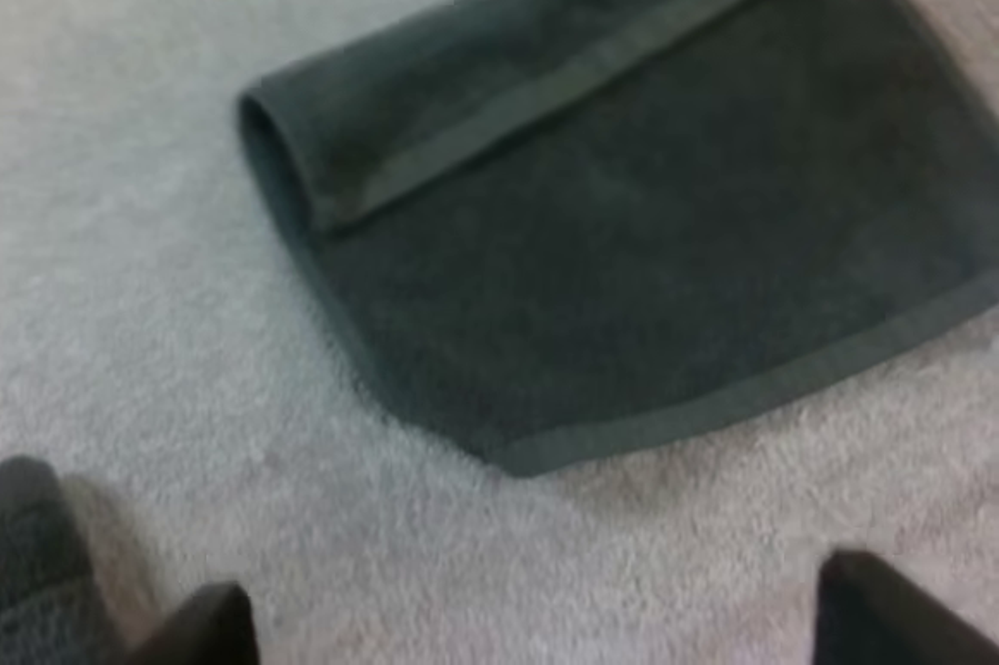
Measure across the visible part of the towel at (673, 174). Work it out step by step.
True size: about 25.3 cm
Edges: (337, 324), (946, 53)
Size in the image = sqrt((946 - 337)^2 + (324 - 53)^2) = 667 px
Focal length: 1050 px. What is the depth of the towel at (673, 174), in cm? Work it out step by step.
Distance = focal length * true size / size in the image = 1050 * 25.3 / 667 = 39.8 cm
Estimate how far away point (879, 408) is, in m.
0.35
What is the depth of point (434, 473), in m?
0.34
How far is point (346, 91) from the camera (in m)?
0.36
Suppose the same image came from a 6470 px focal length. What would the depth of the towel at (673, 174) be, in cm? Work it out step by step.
Distance = focal length * true size / size in the image = 6470 * 25.3 / 667 = 245.4 cm
